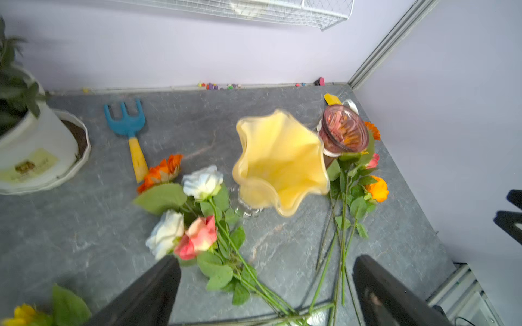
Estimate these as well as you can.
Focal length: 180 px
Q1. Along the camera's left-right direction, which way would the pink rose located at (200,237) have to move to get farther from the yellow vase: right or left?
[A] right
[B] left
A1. [B] left

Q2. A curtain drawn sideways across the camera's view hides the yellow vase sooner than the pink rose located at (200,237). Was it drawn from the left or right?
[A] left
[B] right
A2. [B] right

